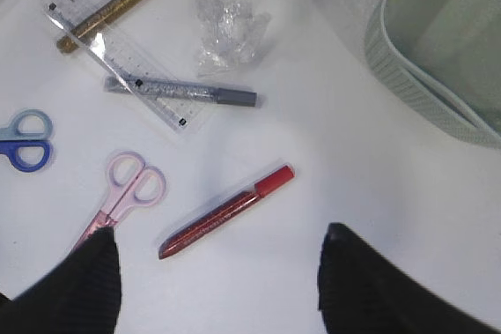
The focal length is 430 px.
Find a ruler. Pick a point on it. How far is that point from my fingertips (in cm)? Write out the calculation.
Where the fingertips would meet: pixel (216, 236), depth ≈ 12.1 cm
Ruler: pixel (177, 101), depth ≈ 37.1 cm
Ahead = object depth − fingertip depth = 37.1 − 12.1 = 25.0 cm
Right of the fingertips ≈ -3.6 cm
Down from the fingertips ≈ -6.3 cm
Total distance = √(ahead² + right² + down²) = √(25.0² + (-3.6)² + (-6.3)²) = 26.0 cm
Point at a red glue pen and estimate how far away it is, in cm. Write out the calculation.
Position in the image: (267, 185)
Edge pixels: (158, 254), (291, 170)
Size in the image = √((291 − 158)² + (254 − 170)²) = 157 px
True size ≈ 12.9 cm
Depth = focal length × true size / size in the image = 430 × 12.9 / 157 = 35.3 cm
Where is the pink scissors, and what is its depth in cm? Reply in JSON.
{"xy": [122, 200], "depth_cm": 36.9}
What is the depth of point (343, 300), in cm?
10.0
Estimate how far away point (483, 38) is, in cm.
36.1
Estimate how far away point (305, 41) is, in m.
0.372
